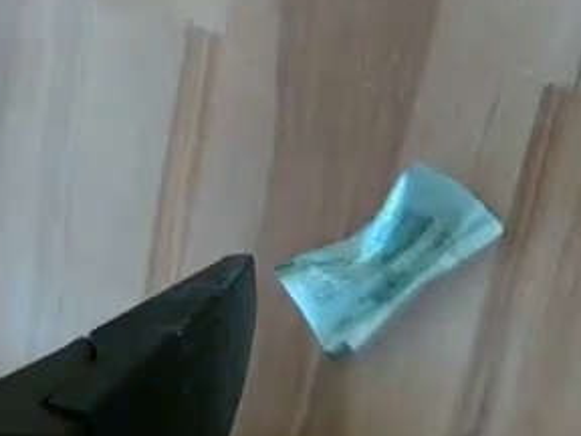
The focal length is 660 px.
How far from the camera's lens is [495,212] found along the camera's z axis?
171mm

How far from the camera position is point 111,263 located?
213 millimetres

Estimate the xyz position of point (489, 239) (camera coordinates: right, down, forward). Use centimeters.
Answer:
(5.4, 0.6, 17.3)

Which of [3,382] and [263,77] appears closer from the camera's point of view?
[3,382]

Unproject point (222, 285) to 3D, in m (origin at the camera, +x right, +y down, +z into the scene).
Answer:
(-0.009, 0.009, 0.096)

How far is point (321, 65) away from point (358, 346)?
0.08 m

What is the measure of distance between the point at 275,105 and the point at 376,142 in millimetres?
30

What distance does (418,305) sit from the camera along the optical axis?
18.3 centimetres

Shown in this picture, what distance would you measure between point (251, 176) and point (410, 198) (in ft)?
0.15

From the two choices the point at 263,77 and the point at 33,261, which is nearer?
the point at 263,77

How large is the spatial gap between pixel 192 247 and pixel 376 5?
89mm

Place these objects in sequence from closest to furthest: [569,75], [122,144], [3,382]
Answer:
[3,382], [569,75], [122,144]

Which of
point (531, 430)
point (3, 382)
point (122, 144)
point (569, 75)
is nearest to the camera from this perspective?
point (3, 382)

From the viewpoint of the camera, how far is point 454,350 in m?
0.18

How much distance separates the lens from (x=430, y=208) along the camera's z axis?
0.571ft

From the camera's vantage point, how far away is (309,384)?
20.0 cm

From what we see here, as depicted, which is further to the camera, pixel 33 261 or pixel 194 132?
pixel 33 261

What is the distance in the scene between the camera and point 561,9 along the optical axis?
15.4 cm

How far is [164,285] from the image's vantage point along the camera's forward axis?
8.24 inches

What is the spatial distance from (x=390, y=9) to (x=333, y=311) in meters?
0.09

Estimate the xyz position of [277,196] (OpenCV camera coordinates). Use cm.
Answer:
(-0.3, -0.6, 19.1)

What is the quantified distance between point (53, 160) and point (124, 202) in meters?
0.03

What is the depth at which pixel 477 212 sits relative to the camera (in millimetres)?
172
